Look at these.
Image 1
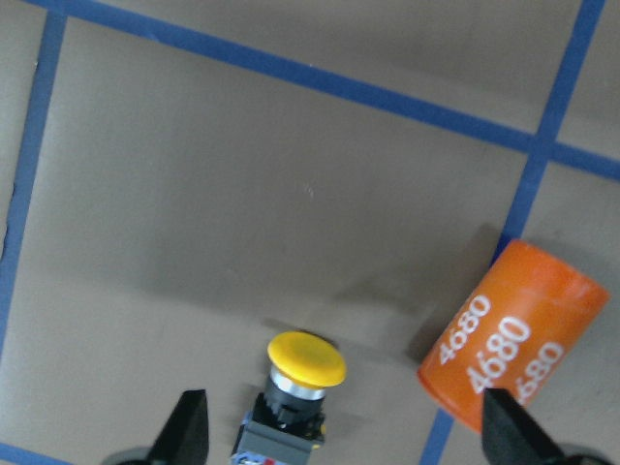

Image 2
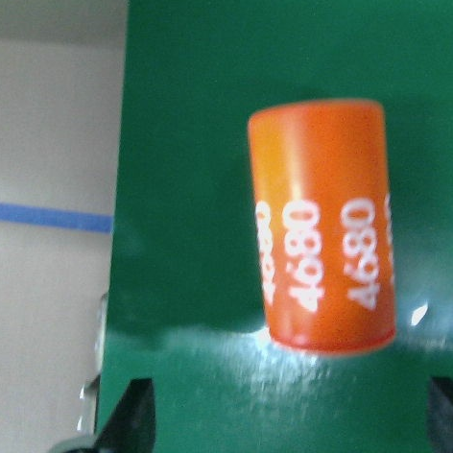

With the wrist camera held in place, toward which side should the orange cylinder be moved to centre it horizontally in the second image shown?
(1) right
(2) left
(2) left

